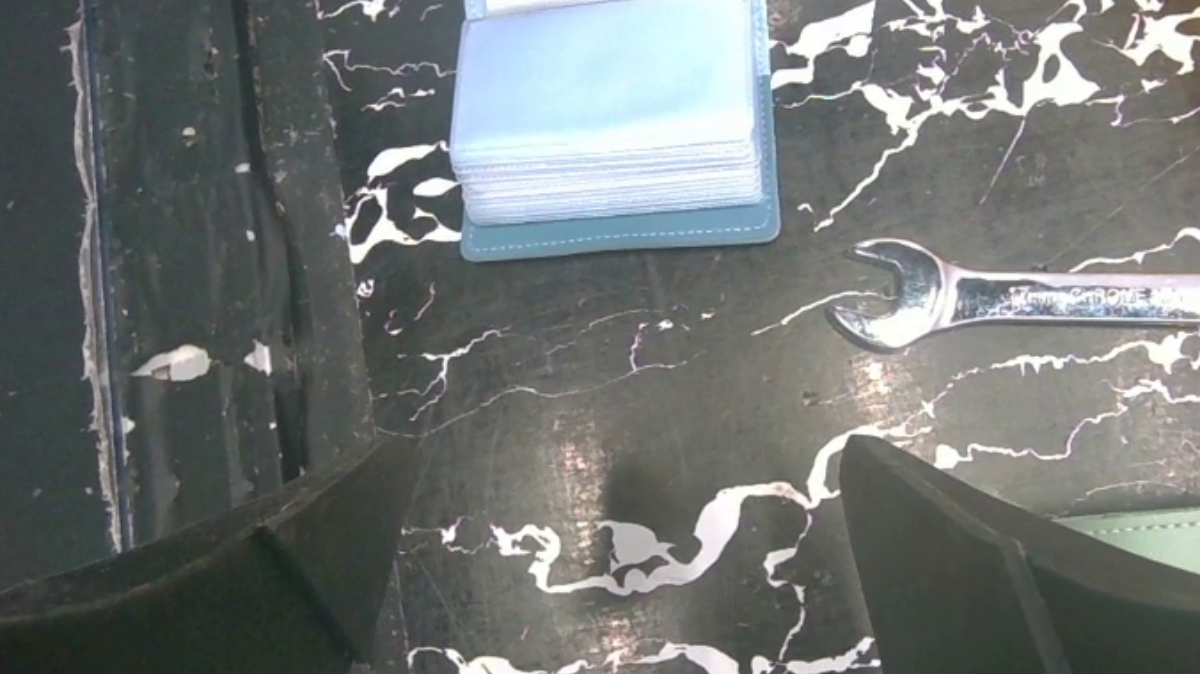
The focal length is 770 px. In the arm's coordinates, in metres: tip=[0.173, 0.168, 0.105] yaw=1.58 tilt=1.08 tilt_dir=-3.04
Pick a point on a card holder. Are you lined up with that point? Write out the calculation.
Card holder: pixel (602, 160)
Where the gripper would land, going straight down: (652, 468)
Gap right in the image ≈ -0.012 m
Gap up in the image ≈ 0.093 m
Image right, in the arm's axes = (cos(yaw), sin(yaw)) = (cos(1.58), sin(1.58)) = (-0.009, 1.000)
Image up, in the arm's axes = (-sin(yaw), cos(yaw)) = (-1.000, -0.009)
Move = gap right × image right + gap up × image up = -0.012 × (-0.009, 1.000) + 0.093 × (-1.000, -0.009) = (-0.093, -0.013) m
New position = tip + move = (0.173, 0.168) + (-0.093, -0.013) = (0.080, 0.155) m
Length of the move = √((-0.093)² + (-0.013)²) = 0.094 m
Lined up (within 0.02 m)? 0.094 ≥ 0.02, so no
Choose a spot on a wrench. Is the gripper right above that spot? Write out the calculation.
Wrench: pixel (954, 297)
Where the gripper would land, going straight down: (652, 468)
Gap right in the image ≈ 0.092 m
Gap up in the image ≈ 0.049 m
Image right, in the arm's axes = (cos(yaw), sin(yaw)) = (cos(1.58), sin(1.58)) = (-0.009, 1.000)
Image up, in the arm's axes = (-sin(yaw), cos(yaw)) = (-1.000, -0.009)
Move = gap right × image right + gap up × image up = 0.092 × (-0.009, 1.000) + 0.049 × (-1.000, -0.009) = (-0.050, 0.092) m
New position = tip + move = (0.173, 0.168) + (-0.050, 0.092) = (0.123, 0.260) m
Length of the move = √((-0.050)² + 0.092²) = 0.105 m
Lined up (within 0.02 m)? 0.105 ≥ 0.02, so no
